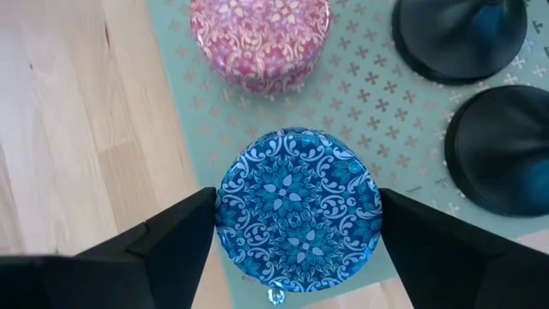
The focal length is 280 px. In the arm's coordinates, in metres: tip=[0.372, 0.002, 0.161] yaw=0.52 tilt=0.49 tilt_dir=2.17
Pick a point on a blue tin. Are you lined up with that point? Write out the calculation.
Blue tin: pixel (298, 206)
Where the gripper would land: (300, 199)
Gap right in the picture ≈ -0.001 m
Gap up in the picture ≈ -0.002 m
Picture right, in the arm's axes = (cos(yaw), sin(yaw)) = (cos(0.52), sin(0.52)) = (0.868, 0.497)
Picture up, in the arm's axes = (-sin(yaw), cos(yaw)) = (-0.497, 0.868)
Move = gap right × picture right + gap up × picture up = -0.001 × (0.868, 0.497) + (-0.002) × (-0.497, 0.868) = (0.000, -0.002) m
Target = tip + move = (0.372, 0.002) + (0.000, -0.002) = (0.372, 0.000) m
Distance to move = √(0.000² + (-0.002)²) = 0.002 m
Lined up (within 0.02 m)? 0.002 < 0.02, so yes
